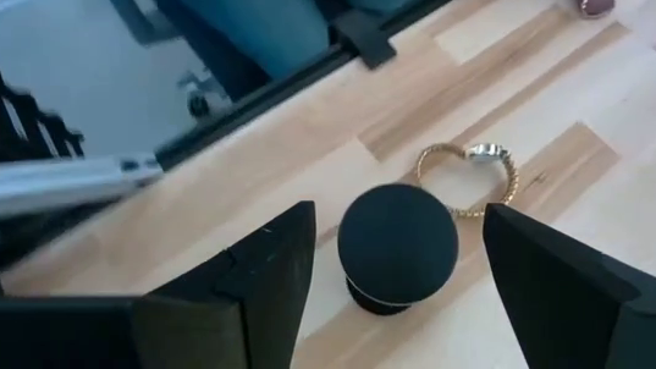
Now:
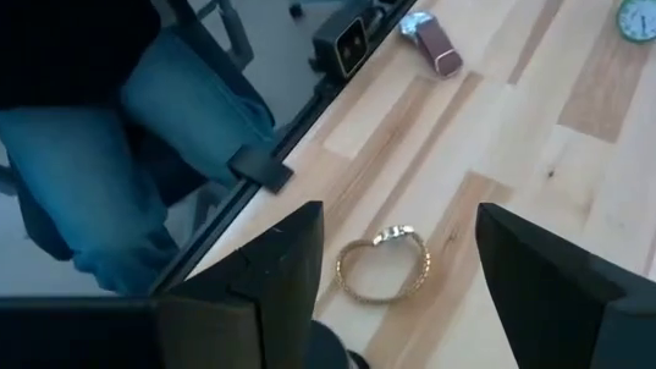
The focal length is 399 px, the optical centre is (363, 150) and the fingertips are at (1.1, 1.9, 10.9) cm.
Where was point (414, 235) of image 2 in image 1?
[507, 161]
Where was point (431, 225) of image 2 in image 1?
[524, 158]
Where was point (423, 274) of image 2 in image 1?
[504, 201]
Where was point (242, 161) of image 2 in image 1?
[346, 23]
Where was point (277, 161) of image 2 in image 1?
[384, 37]
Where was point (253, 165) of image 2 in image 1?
[356, 31]
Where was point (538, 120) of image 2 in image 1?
out of view
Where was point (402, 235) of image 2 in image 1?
[496, 155]
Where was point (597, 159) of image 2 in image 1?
out of view
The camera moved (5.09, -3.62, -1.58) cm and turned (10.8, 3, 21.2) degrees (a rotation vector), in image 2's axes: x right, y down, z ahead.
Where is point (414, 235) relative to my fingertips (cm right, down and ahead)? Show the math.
Same point in image 1: (507, 161)
Lens distortion: small
With the camera's turn undone = (507, 161) rotated by (-10.8, -3, -21.2) degrees = (494, 186)
Shift in x = 494 - 414 = 80 px
Pixels from centre = 494 - 363 = 131 px
Depth = (focal length * move right - pixels from centre * move ahead) / shift = (399 * 5.09 - 131 * (-1.58)) / 80 = (2030.91 - (-206.98)) / 80 = 2237.89 / 80 = 28.0 cm
Right of the camera = (x - centre x) * depth / focal length = (414 - 363) * 28.0 / 399 = 3.6 cm
Down from the camera = (y - centre y) * depth / focal length = (235 - 150) * 28.0 / 399 = 6.0 cm
Offset = (right, down, depth) - fingertips = (3.6, 6.0, 28.0) - (1.1, 1.9, 10.9) = (2.5, 4.1, 17.1) cm
Would the fingertips close on that exact spot? no
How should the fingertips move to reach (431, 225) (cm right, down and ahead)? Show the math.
Same point in image 1: (524, 158)
Lens distortion: small
With the camera's turn undone = (524, 158) rotated by (-10.8, -3, -21.2) degrees = (508, 177)
Shift in x = 508 - 431 = 77 px
Pixels from centre = 508 - 363 = 145 px
Depth = (focal length * move right - pixels from centre * move ahead) / shift = (399 * 5.09 - 145 * (-1.58)) / 77 = (2030.91 - (-229.1)) / 77 = 2260.01 / 77 = 29.4 cm
Right of the camera = (x - centre x) * depth / focal length = (431 - 363) * 29.4 / 399 = 5.0 cm
Down from the camera = (y - centre y) * depth / focal length = (225 - 150) * 29.4 / 399 = 5.5 cm
Offset = (right, down, depth) - fingertips = (5.0, 5.5, 29.4) - (1.1, 1.9, 10.9) = (3.9, 3.6, 18.5) cm
Would the fingertips close on that exact spot? no
